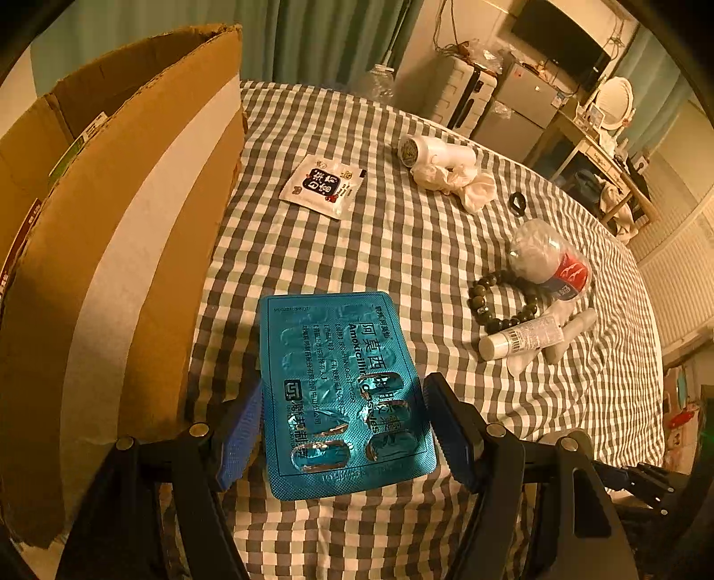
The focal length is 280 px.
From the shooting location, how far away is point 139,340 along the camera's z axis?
8.3 centimetres

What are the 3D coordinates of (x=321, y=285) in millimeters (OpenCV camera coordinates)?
(-18, -15, 201)

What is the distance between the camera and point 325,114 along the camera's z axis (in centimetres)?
27.6

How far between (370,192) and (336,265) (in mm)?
90

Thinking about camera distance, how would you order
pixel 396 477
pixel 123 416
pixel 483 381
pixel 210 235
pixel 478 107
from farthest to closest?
pixel 478 107
pixel 483 381
pixel 210 235
pixel 396 477
pixel 123 416

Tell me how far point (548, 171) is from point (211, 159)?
6.923ft

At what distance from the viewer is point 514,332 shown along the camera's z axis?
194mm

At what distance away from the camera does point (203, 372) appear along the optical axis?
0.519 ft

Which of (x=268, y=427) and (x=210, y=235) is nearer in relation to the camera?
(x=268, y=427)

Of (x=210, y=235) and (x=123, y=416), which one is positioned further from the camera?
(x=210, y=235)

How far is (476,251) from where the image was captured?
0.247 metres

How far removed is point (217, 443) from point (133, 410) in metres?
0.044

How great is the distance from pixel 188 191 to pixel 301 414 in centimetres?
11.6

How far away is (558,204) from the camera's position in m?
0.300

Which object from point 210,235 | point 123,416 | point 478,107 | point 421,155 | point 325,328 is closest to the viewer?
point 123,416

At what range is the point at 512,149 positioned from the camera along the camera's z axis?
1266 mm

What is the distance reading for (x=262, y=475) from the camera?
0.434 ft

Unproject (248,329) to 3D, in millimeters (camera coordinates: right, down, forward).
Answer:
(-66, 16, 176)

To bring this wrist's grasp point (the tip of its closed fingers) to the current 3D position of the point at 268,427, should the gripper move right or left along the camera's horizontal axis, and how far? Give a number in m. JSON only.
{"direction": "left", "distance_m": 0.030}

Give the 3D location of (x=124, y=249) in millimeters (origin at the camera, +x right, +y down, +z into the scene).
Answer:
(-74, -19, 68)

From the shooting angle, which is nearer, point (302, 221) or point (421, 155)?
point (302, 221)

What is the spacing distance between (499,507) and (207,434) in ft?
0.266

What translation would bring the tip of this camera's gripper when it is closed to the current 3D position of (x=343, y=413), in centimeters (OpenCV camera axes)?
(-0.1, 0.8, -2.8)

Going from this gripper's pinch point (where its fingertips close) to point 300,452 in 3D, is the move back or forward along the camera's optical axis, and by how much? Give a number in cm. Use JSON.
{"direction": "back", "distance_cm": 3.9}

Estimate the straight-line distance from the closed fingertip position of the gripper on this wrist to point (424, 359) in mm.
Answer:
76

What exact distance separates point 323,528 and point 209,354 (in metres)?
0.137

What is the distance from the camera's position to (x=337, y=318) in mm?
129
